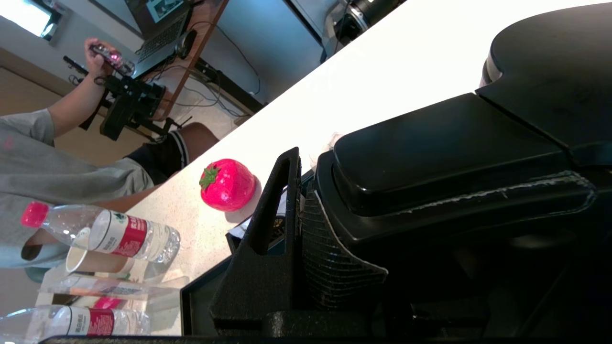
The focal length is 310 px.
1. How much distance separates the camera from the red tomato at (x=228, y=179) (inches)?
about 16.8 inches
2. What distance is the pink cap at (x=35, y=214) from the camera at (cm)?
about 40.6 centimetres
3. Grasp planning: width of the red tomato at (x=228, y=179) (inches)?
about 3.2 inches
